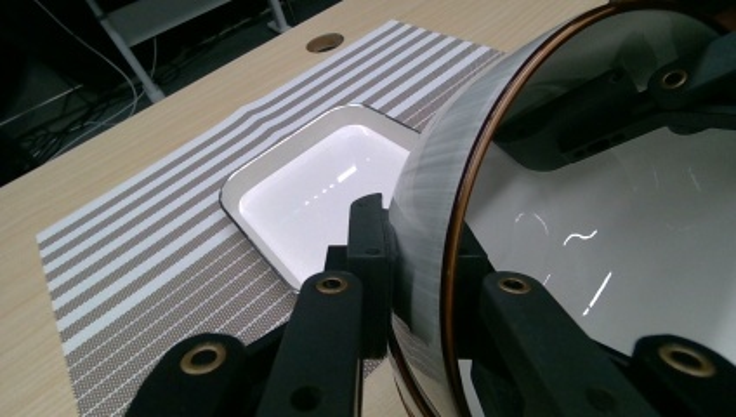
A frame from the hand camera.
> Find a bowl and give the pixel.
(610, 216)
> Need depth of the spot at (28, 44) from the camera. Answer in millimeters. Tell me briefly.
About 1555 mm from the camera.
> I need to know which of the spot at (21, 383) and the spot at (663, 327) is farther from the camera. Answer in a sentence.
The spot at (21, 383) is farther.
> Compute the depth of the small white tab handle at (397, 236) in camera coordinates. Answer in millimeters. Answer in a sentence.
I don't see the small white tab handle anywhere in the frame.
